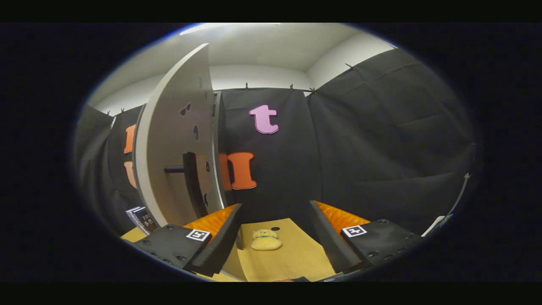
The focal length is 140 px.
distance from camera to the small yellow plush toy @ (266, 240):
0.61m
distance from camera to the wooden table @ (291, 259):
0.48m
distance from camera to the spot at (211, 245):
0.07m
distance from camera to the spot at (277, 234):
0.72m
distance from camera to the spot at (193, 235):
0.07m
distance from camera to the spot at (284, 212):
0.94m
